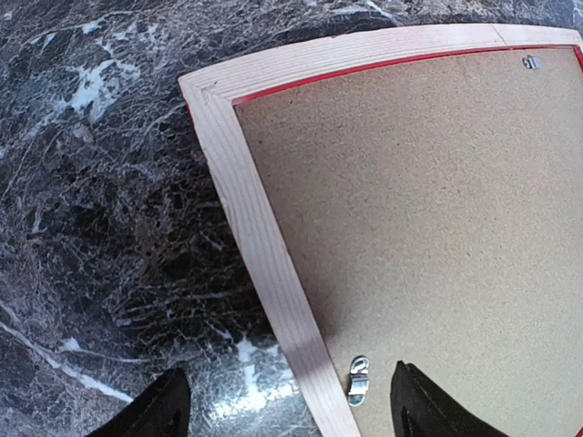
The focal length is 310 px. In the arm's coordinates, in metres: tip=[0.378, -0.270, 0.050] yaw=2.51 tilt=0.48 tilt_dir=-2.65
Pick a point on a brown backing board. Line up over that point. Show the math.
Brown backing board: pixel (422, 181)
Spot straight below the gripper: (273, 347)
Gap right in the image ≈ 0.069 m
Gap up in the image ≈ 0.070 m
Image right, in the arm's axes = (cos(yaw), sin(yaw)) = (cos(2.51), sin(2.51)) = (-0.807, 0.590)
Image up, in the arm's axes = (-sin(yaw), cos(yaw)) = (-0.590, -0.807)
Move = gap right × image right + gap up × image up = 0.069 × (-0.807, 0.590) + 0.070 × (-0.590, -0.807) = (-0.097, -0.016) m
New position = tip + move = (0.378, -0.270) + (-0.097, -0.016) = (0.281, -0.286) m
Length of the move = √((-0.097)² + (-0.016)²) = 0.098 m
Already lined up (within 0.02 m)? 0.098 ≥ 0.02, so no
